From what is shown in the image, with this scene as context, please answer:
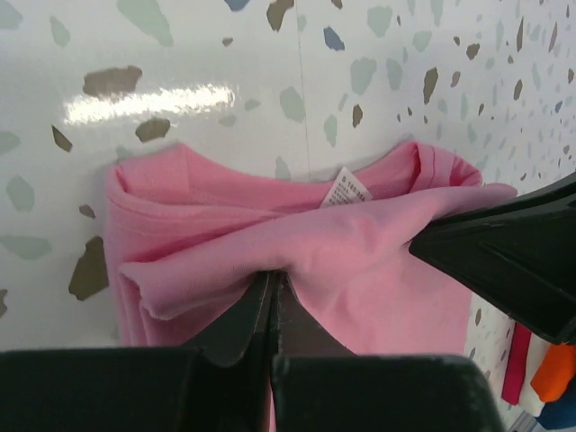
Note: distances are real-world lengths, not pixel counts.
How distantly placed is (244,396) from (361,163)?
0.18 m

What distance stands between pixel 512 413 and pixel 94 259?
62.9 centimetres

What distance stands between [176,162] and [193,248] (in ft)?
0.12

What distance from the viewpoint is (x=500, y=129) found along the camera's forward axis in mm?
313

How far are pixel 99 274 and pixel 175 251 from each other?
0.107 feet

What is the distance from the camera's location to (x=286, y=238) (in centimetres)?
14.0

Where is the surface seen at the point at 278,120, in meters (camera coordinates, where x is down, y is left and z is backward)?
(-0.048, 0.007, -0.171)

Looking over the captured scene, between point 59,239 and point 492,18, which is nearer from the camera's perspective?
point 59,239

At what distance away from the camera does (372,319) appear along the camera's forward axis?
8.28 inches

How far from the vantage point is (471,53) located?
26.0 centimetres

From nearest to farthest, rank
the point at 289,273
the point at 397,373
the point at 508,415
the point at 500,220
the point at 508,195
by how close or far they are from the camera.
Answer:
the point at 397,373
the point at 289,273
the point at 500,220
the point at 508,195
the point at 508,415

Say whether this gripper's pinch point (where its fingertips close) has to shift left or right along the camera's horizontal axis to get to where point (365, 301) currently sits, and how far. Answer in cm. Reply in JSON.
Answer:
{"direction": "right", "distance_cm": 5.0}

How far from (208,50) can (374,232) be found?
109 millimetres

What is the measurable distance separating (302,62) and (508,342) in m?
0.45

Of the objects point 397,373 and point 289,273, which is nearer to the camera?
point 397,373

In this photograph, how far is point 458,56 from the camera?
9.86 inches

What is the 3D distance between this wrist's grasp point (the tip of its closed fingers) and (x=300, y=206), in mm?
51

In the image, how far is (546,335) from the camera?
159mm

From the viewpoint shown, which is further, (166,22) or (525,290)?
(525,290)

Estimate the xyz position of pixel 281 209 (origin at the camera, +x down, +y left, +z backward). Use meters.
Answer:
(-0.005, 0.006, -0.180)

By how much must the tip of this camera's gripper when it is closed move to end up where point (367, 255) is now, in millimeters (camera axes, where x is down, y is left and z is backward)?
(-7, -44, -20)

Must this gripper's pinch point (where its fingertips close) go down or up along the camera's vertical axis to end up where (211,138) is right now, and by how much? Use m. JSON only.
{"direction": "up", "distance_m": 0.060}

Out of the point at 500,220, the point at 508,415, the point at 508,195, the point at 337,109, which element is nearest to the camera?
the point at 500,220

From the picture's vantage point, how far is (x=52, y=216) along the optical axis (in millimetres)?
123

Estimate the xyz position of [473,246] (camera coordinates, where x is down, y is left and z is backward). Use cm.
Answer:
(1.4, -9.2, -17.7)

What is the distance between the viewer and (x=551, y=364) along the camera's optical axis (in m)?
0.40

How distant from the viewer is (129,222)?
0.12 metres
